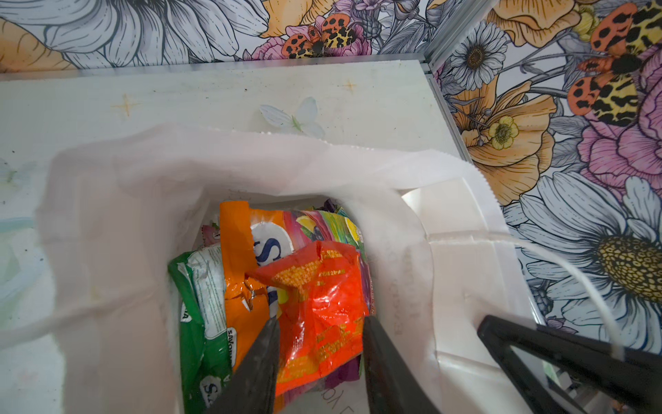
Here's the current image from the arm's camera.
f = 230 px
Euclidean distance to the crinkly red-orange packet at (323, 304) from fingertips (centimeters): 5.2
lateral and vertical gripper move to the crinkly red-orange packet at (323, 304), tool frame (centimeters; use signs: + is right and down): 0.2, 3.2
